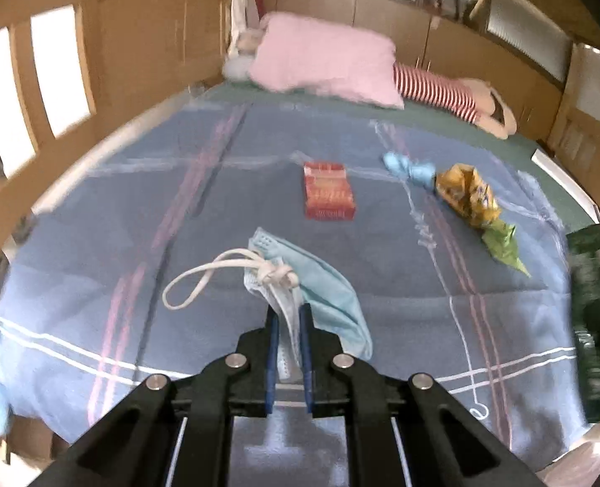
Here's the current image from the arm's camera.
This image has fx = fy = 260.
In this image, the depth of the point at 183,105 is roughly 571 mm.
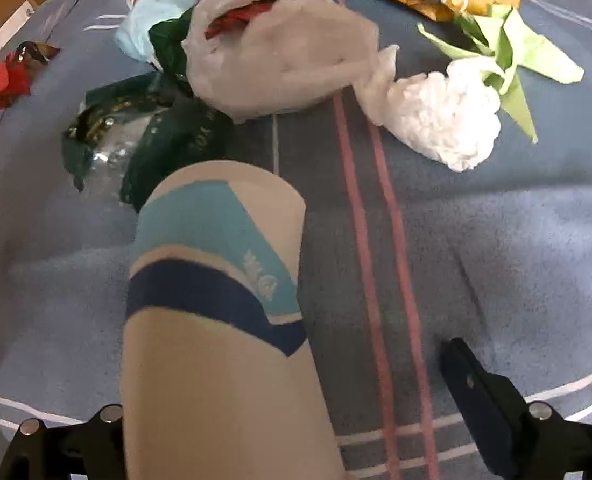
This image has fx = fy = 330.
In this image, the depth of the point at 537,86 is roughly 145 mm.
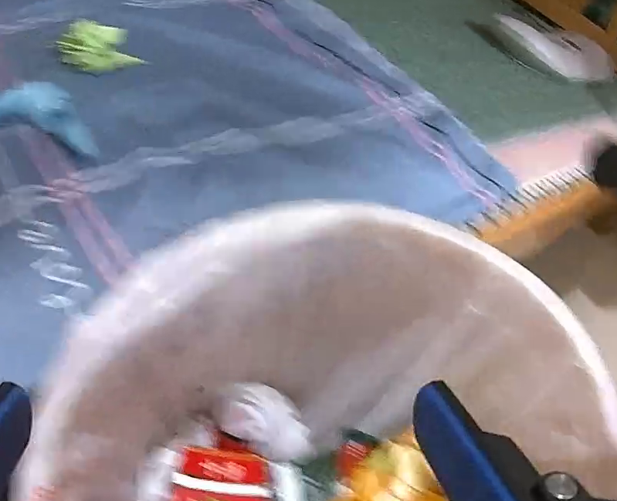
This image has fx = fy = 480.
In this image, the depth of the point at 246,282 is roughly 248 mm.
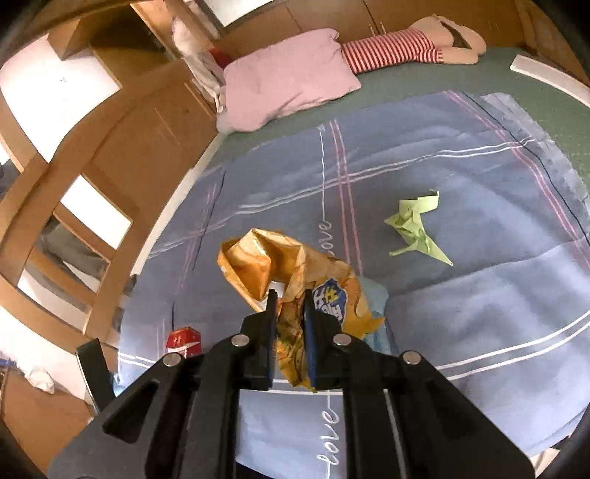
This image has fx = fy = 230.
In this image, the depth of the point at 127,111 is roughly 537 mm.
